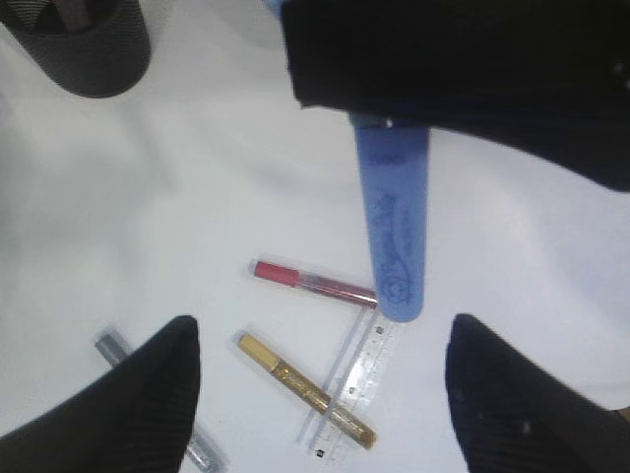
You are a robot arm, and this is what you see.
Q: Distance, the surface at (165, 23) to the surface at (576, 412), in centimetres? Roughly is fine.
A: Between the surface at (165, 23) and the surface at (576, 412), the distance is 39 cm.
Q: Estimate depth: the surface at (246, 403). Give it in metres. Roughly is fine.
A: The range from the camera to the surface at (246, 403) is 0.37 m.
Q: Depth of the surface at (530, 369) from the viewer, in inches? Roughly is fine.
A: Along the camera's viewing axis, the surface at (530, 369) is 4 in out.
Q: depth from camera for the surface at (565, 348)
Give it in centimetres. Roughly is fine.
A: The surface at (565, 348) is at a depth of 42 cm.
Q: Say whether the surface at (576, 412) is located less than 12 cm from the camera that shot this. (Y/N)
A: Y.
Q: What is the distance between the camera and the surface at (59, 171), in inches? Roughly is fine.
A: The range from the camera to the surface at (59, 171) is 14 in.
